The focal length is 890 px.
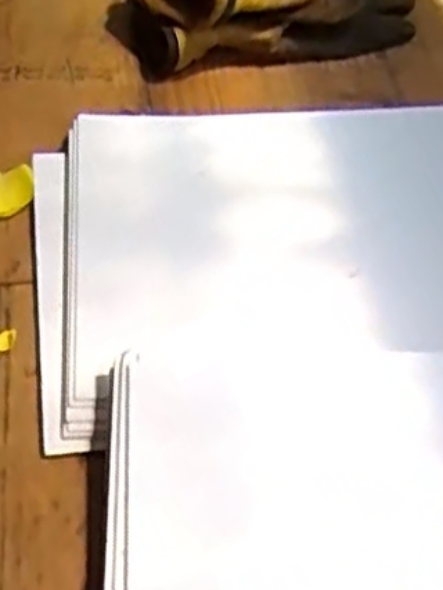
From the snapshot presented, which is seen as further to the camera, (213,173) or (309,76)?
(309,76)

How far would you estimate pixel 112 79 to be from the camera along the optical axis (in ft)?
2.011

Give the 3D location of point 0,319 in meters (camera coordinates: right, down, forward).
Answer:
(-0.121, 0.013, 0.489)

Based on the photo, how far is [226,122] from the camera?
0.569 metres

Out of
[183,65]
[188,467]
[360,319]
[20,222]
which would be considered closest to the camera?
[188,467]

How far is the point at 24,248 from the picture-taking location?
517mm

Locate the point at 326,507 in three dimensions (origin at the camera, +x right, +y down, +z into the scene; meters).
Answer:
(0.046, 0.094, 0.403)

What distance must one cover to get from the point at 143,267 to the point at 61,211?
7.2 cm

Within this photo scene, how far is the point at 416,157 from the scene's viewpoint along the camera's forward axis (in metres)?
0.534

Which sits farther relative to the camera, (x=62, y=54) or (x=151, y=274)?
(x=62, y=54)

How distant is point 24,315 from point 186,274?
0.300 feet

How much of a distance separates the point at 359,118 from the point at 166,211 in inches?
5.68

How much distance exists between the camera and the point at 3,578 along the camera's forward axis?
405 mm

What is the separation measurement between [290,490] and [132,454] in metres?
0.074

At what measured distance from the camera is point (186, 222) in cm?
50.7

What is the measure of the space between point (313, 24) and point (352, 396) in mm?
294

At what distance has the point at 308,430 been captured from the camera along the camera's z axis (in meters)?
0.424

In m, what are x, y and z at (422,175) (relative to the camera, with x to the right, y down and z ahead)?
(0.119, -0.071, 0.526)

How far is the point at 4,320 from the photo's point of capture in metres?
0.489

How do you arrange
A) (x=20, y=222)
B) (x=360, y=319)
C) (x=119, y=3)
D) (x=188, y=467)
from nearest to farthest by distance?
(x=188, y=467) < (x=360, y=319) < (x=20, y=222) < (x=119, y=3)

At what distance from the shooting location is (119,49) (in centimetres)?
63.0

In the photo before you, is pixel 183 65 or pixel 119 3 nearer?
pixel 183 65

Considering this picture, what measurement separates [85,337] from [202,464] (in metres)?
0.098
